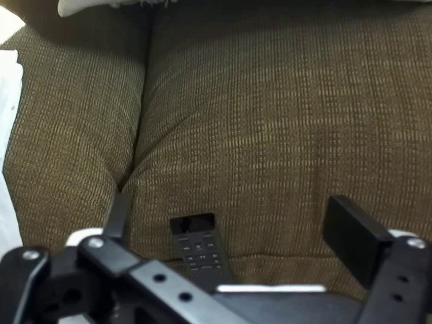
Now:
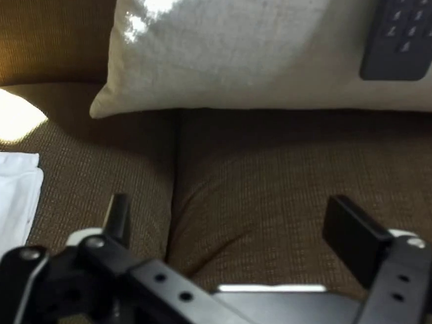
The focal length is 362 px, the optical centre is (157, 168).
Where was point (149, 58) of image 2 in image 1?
out of view
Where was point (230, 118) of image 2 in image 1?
[192, 14]
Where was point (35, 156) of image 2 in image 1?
[14, 52]
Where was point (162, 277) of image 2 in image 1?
on the gripper
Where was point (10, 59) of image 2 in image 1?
out of view
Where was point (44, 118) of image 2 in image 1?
[22, 24]
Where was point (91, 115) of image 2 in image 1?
[60, 14]
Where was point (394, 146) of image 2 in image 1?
[331, 28]
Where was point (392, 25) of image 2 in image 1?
out of view
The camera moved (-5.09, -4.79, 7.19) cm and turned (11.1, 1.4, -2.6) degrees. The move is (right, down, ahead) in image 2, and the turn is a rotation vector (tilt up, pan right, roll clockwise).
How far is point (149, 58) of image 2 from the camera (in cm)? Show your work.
In image 1: out of view, so can't triangulate
Estimated depth ≈ 29.8 cm
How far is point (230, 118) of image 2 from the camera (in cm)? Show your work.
In image 1: (192, 14)
Lens distortion: small
Corrected for the turn = (192, 14) rotated by (-11.1, -1.4, 2.6) degrees = (186, 93)
Shift in x = 186 - 230 = -44 px
Pixels from centre = 186 - 157 = 29 px
Depth = (focal length × move right - pixels from centre × move ahead) / shift = (362 × (-5.09) - 29 × 7.19) / (-44) = (-1842.58 - 208.51) / (-44) = -2051.09 / (-44) = 46.6 cm
